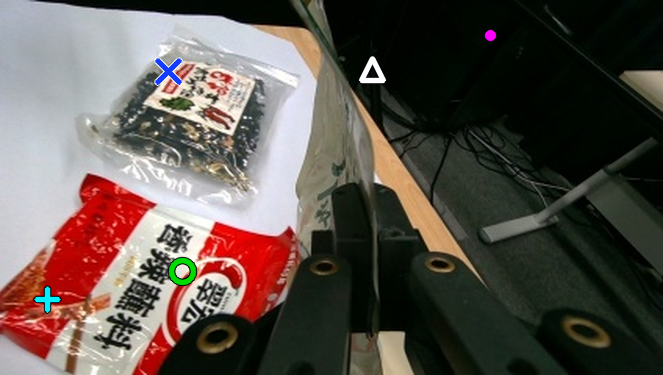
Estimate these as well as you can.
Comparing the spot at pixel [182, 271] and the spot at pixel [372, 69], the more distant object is the spot at pixel [372, 69].
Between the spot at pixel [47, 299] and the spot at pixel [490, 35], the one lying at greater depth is the spot at pixel [490, 35].
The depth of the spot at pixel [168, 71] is 0.42 m.
